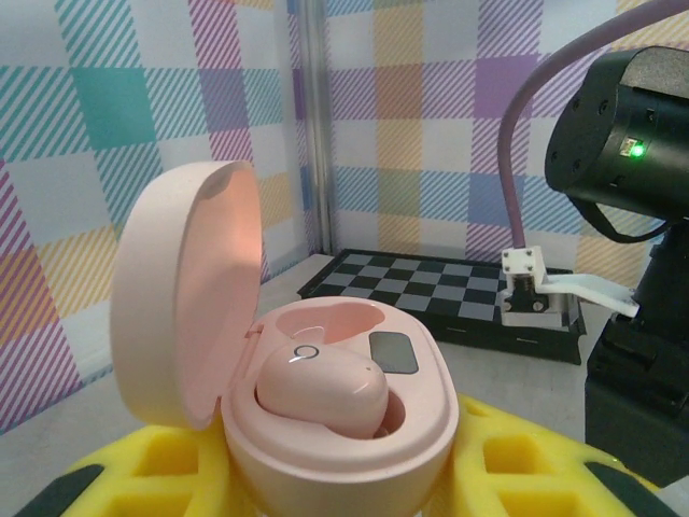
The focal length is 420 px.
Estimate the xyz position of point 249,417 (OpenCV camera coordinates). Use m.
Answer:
(-0.013, 0.023, 0.062)

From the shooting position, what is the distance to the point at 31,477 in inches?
14.55

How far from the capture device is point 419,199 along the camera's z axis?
30.65 inches

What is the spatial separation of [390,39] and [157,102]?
0.397m

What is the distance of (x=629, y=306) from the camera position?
0.225 meters

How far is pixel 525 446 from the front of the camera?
67 mm

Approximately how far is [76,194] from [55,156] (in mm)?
45

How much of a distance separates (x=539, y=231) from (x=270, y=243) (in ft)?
1.512

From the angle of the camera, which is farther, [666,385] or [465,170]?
[465,170]

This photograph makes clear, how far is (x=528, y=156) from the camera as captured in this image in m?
0.658

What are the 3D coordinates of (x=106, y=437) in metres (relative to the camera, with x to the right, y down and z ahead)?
(-0.227, 0.174, 0.408)

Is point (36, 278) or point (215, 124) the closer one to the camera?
point (36, 278)

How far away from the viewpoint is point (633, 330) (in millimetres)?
207

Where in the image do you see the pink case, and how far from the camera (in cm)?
(334, 430), 6.1 cm

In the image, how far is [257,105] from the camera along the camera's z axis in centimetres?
70.1

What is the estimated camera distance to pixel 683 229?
210 millimetres

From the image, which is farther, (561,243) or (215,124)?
(561,243)

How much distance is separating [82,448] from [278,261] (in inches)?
18.07
